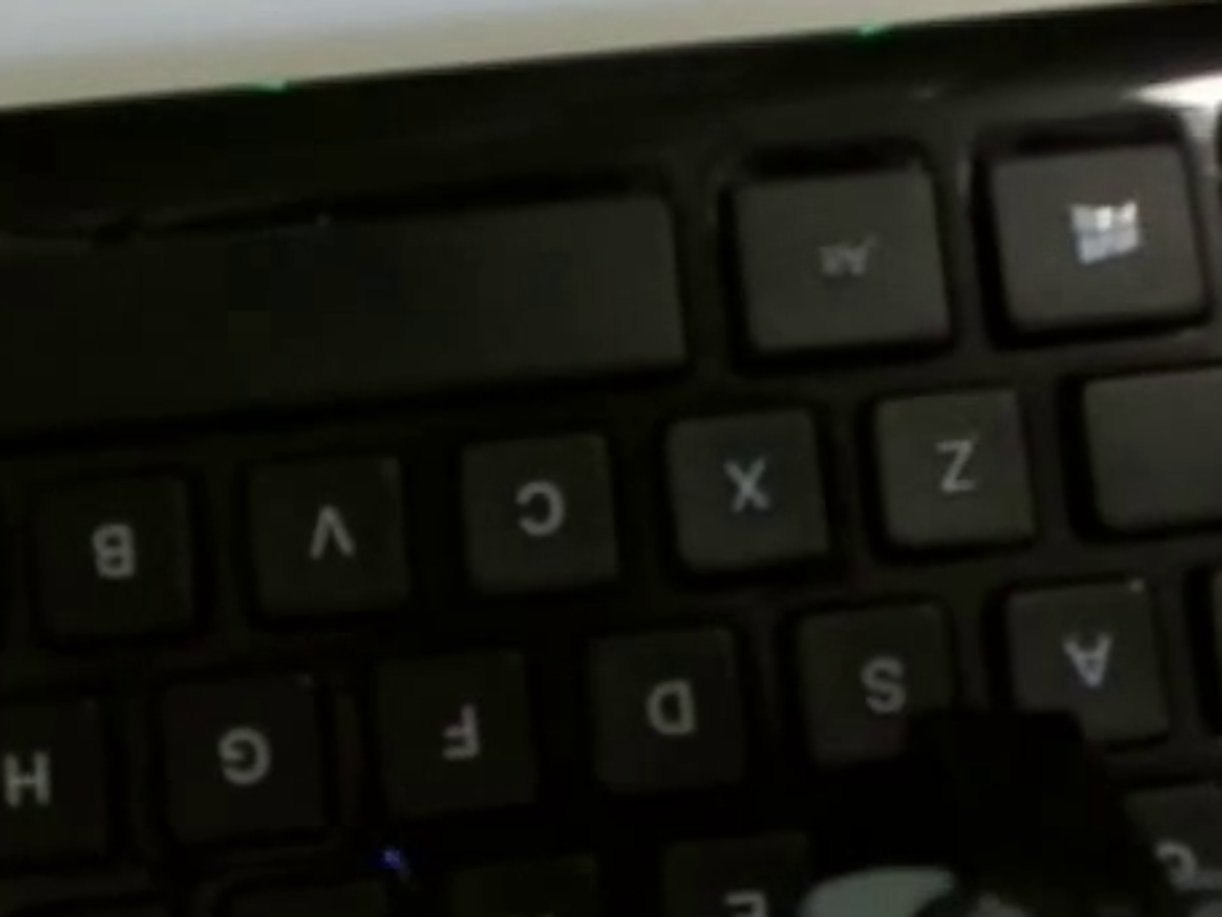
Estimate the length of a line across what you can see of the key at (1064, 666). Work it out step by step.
Physical size ≈ 1.4 cm
Edges: (1010, 673), (1162, 656)
Size in pixels = sqrt((1162 - 1010)^2 + (673 - 656)^2) = 153 px
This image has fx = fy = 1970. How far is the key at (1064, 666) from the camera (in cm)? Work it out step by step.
Distance from the camera = focal length * physical size / size in pixels = 1970 * 1.4 / 153 = 18.0 cm
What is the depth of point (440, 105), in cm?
18.4
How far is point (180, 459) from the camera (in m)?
0.18
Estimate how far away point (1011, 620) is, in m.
0.18
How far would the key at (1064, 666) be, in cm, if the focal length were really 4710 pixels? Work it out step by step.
Distance from the camera = focal length * physical size / size in pixels = 4710 * 1.4 / 153 = 43.1 cm
